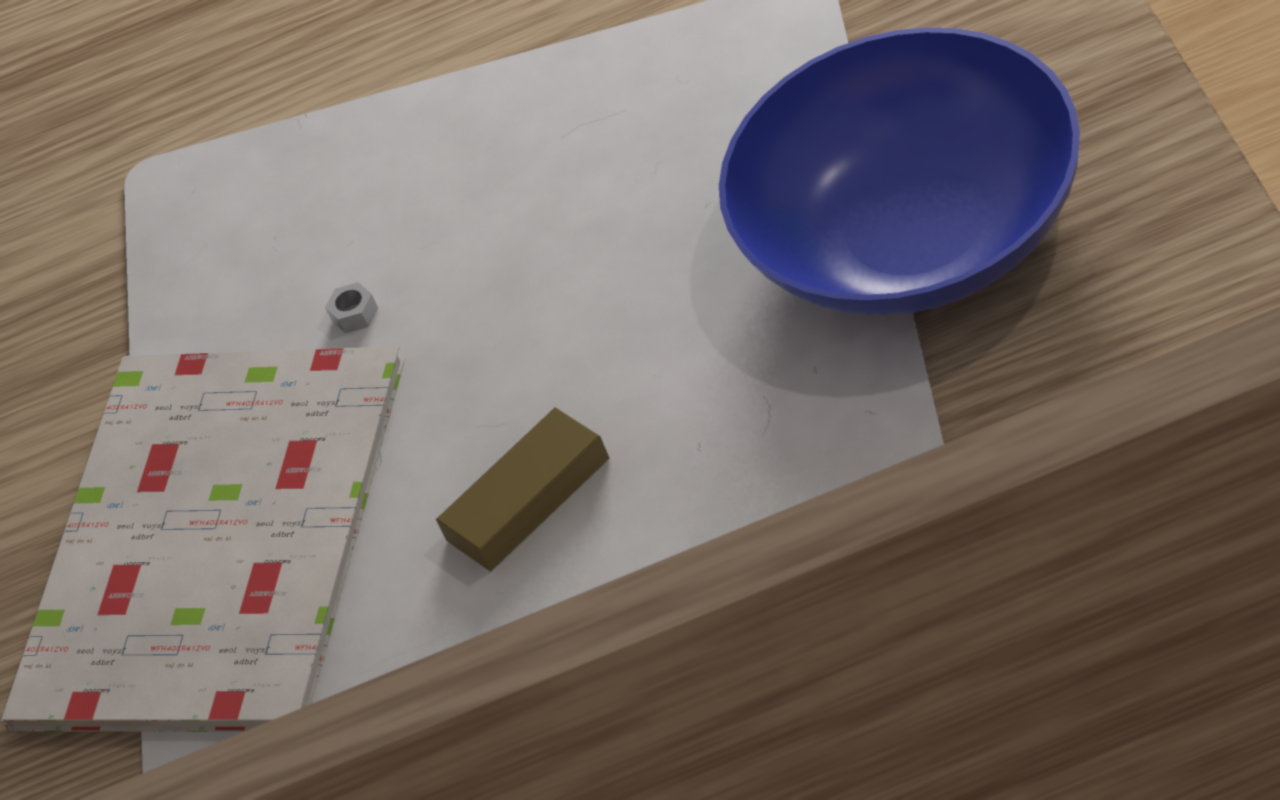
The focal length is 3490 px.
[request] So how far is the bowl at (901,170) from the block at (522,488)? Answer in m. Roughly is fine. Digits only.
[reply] 0.2
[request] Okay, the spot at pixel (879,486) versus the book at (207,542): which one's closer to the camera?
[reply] spot at pixel (879,486)
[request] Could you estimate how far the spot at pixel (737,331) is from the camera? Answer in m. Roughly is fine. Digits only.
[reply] 1.5
